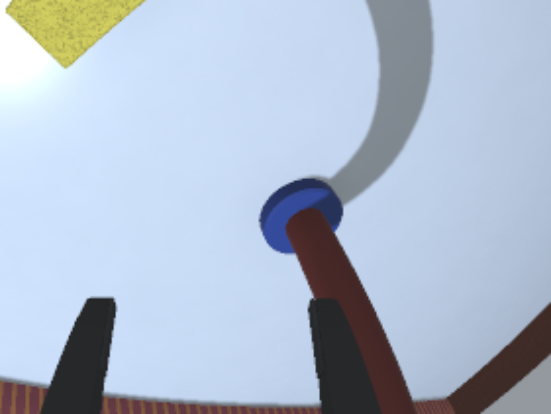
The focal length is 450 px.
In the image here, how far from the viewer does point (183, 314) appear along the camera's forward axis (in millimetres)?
535

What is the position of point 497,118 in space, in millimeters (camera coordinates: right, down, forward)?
(275, -105, 500)

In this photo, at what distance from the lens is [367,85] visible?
16.29 inches

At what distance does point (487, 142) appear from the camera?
519mm

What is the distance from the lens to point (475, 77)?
0.450 m

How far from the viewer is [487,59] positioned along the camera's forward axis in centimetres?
44.1

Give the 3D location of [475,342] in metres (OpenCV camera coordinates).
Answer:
(0.457, 0.297, 0.915)

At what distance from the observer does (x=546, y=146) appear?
1.867 ft

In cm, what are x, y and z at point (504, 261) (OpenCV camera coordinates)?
(41.0, 9.5, 72.6)

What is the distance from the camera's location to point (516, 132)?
528 millimetres

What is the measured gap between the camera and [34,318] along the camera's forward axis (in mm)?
463

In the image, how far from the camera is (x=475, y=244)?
0.652m
